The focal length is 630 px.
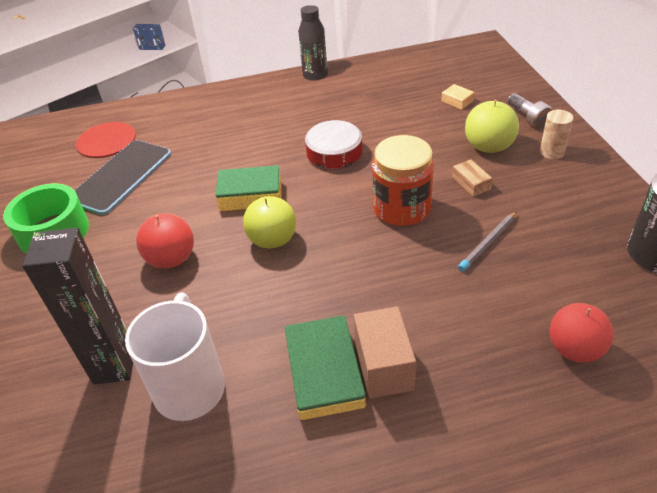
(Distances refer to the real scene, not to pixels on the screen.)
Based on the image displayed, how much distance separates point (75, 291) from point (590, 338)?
1.651 feet

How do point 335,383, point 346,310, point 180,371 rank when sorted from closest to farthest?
point 180,371 < point 335,383 < point 346,310

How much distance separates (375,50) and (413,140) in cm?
207.9

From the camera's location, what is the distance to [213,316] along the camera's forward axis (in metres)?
0.745

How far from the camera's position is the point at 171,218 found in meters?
0.780

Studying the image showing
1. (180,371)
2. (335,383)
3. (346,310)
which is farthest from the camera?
(346,310)

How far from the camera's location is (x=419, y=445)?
613mm

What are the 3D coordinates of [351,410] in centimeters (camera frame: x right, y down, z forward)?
(2.3, 16.8, 64.2)

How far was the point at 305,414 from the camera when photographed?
632 mm

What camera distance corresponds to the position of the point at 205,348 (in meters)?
0.607

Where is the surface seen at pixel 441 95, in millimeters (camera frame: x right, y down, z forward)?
(189, -253, 1052)

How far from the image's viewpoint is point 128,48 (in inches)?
82.58

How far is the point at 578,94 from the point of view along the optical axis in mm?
2404

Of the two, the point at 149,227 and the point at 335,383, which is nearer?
the point at 335,383

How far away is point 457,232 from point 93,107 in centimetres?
68.2

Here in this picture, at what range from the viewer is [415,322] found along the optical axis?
2.359 feet

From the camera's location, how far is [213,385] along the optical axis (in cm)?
64.1

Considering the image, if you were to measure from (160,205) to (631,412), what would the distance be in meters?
0.646

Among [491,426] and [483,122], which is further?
[483,122]

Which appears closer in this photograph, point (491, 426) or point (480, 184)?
point (491, 426)

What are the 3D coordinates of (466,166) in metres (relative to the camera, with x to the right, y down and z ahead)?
(0.194, -0.112, 0.879)

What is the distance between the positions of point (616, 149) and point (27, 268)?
205.9 cm

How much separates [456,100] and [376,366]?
556 millimetres
